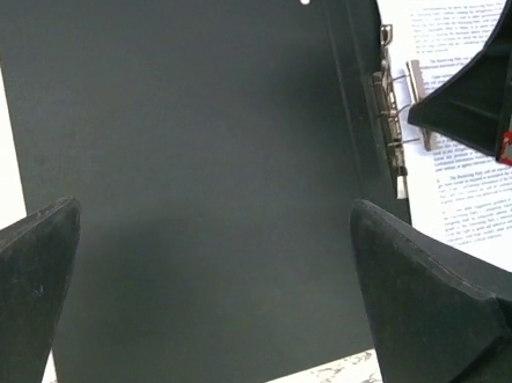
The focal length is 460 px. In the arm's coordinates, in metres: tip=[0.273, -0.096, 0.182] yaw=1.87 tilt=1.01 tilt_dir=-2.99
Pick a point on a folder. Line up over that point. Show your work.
Folder: at (205, 100)
Where the gripper would land: (168, 207)
Error right in the image ≈ 0.025 m
Error up in the image ≈ 0.076 m
Image right, in the arm's axes = (cos(yaw), sin(yaw)) = (cos(1.87), sin(1.87)) = (-0.295, 0.956)
Image up, in the arm's axes = (-sin(yaw), cos(yaw)) = (-0.956, -0.295)
Move = error right × image right + error up × image up = 0.025 × (-0.295, 0.956) + 0.076 × (-0.956, -0.295) = (-0.080, 0.001) m
New position = tip + move = (0.273, -0.096) + (-0.080, 0.001) = (0.193, -0.095) m
Distance to move = √((-0.080)² + 0.001²) = 0.080 m
Lined up to begin with (within 0.02 m)? 0.080 ≥ 0.02, so no
